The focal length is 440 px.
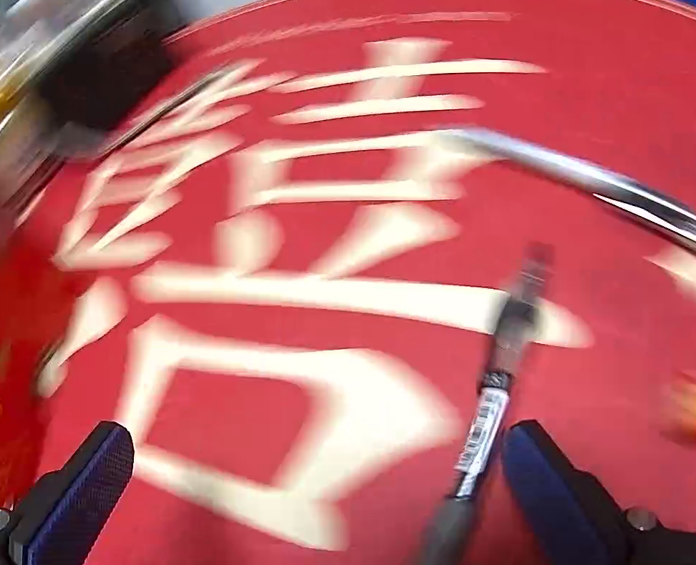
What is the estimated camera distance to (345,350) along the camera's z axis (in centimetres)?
14.7

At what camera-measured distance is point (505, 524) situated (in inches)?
3.99

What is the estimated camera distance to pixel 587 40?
219 mm

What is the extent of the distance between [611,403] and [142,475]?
0.161 m

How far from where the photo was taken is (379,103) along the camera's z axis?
225 mm

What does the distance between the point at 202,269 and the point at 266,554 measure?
0.124 meters

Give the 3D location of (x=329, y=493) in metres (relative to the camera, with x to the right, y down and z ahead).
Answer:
(-0.005, 0.063, 0.120)

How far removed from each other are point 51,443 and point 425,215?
193 millimetres

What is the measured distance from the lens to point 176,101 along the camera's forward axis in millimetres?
304

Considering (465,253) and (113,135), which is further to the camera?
(113,135)

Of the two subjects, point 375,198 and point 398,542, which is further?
point 375,198

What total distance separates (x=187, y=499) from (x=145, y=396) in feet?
0.159

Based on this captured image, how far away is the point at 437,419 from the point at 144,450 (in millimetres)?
107

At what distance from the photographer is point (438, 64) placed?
236 millimetres

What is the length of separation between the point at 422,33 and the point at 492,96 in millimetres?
98

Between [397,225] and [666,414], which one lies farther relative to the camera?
[397,225]

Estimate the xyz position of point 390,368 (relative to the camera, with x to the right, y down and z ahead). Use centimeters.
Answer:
(1.4, 2.7, 13.8)

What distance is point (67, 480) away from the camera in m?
0.073

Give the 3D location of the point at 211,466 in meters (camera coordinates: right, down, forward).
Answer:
(-0.046, 0.062, 0.134)

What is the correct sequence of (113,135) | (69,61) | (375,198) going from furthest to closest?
1. (113,135)
2. (69,61)
3. (375,198)

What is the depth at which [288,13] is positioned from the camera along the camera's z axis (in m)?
0.365

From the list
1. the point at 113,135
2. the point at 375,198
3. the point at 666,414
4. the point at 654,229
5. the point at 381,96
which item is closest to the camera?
the point at 666,414

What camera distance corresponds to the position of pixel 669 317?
11.8 cm
